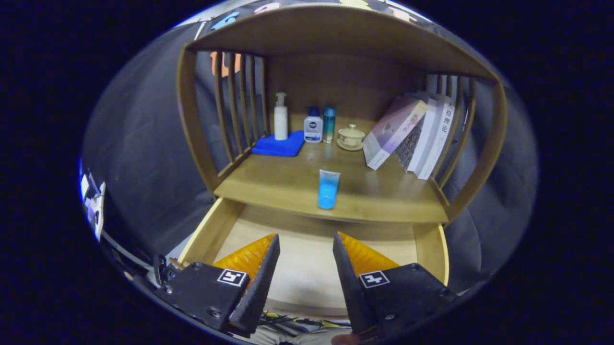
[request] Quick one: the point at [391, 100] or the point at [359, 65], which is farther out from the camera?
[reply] the point at [391, 100]
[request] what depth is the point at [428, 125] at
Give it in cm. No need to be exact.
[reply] around 29 cm
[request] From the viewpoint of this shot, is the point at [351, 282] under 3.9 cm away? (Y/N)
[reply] N
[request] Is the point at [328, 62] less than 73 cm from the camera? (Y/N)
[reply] Y
